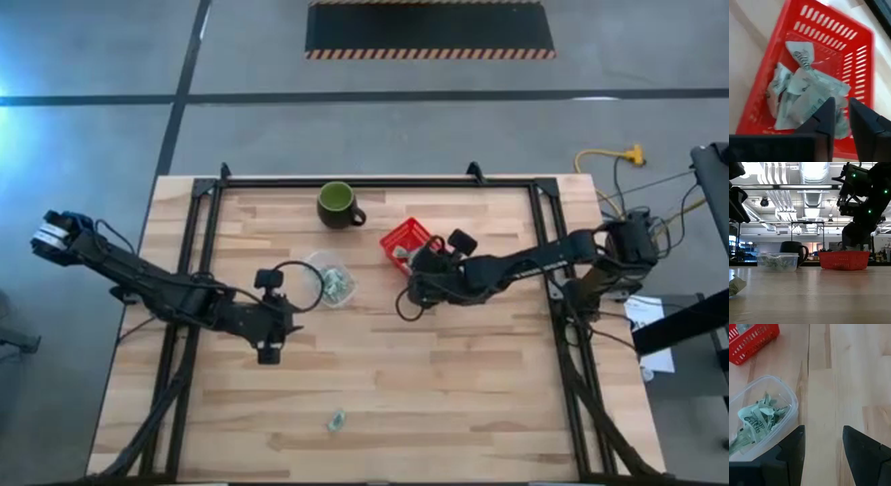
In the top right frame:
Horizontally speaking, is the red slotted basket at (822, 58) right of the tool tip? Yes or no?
no
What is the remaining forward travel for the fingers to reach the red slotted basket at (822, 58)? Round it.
about 11 cm
